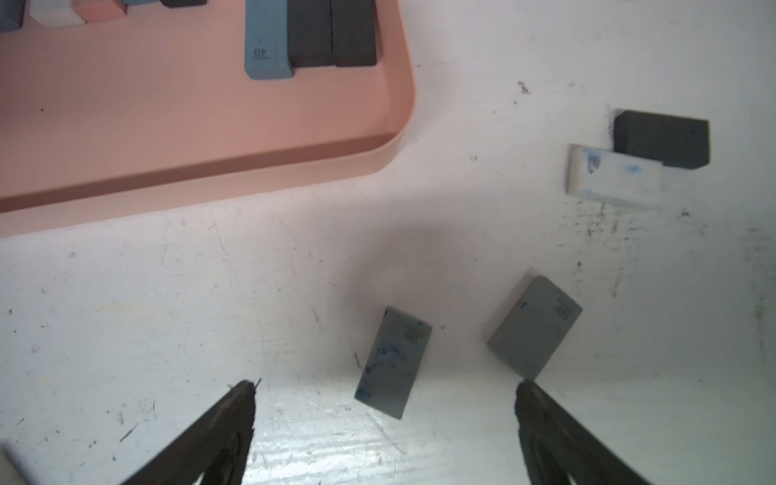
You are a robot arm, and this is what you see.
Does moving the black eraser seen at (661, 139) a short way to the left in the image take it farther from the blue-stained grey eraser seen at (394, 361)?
No.
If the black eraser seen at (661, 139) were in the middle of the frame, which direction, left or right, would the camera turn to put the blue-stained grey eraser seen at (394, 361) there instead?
Left.
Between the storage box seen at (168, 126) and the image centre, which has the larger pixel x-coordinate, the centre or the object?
The centre.
